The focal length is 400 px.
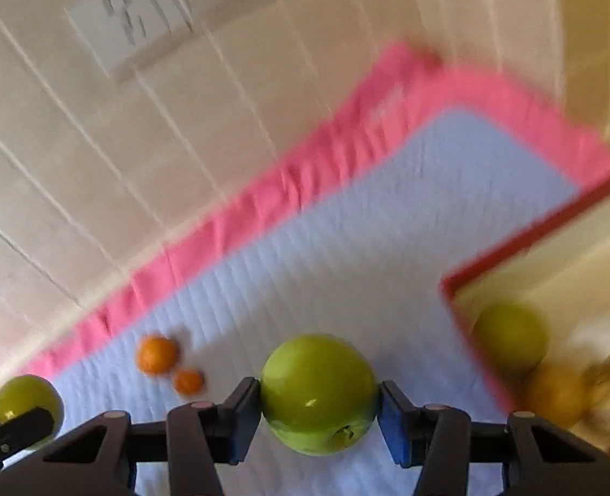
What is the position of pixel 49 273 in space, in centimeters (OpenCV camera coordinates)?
(-30.3, 2.2, 40.9)

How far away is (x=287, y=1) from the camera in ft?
1.112

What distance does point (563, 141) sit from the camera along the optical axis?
10.63 inches

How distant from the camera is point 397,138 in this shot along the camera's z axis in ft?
1.308

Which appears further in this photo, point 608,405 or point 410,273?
point 410,273

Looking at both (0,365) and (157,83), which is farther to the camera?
(0,365)

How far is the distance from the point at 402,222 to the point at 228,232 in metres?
0.175

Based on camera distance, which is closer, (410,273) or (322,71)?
(410,273)

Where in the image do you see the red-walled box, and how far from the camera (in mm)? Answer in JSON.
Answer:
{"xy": [524, 255], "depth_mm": 232}

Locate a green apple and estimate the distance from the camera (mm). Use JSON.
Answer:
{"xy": [511, 336], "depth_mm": 206}

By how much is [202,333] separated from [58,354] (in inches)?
8.68

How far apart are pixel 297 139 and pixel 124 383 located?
0.316 metres

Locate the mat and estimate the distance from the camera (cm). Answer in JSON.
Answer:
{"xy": [373, 244], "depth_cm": 34.7}

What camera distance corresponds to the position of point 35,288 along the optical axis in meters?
0.411

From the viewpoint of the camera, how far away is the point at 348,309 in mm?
316

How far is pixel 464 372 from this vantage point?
0.247 metres

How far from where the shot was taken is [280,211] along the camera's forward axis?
41.2 centimetres

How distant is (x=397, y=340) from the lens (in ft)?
0.926

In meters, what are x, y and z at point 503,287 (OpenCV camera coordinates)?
(0.132, 0.024, 0.246)

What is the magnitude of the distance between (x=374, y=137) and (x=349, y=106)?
2.02 inches
